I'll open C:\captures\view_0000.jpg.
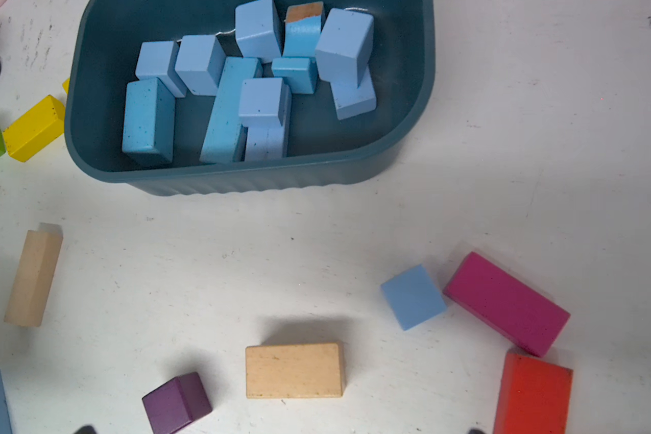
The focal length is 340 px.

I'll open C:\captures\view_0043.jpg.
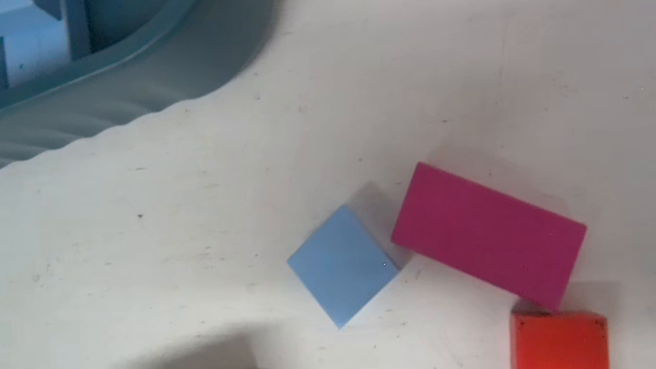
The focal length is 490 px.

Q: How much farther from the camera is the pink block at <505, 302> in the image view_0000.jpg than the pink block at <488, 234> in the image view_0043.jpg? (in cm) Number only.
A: 3.8
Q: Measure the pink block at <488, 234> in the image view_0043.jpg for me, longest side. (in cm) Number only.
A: 6.0
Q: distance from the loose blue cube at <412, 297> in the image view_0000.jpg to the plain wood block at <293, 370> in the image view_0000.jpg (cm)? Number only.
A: 8.5
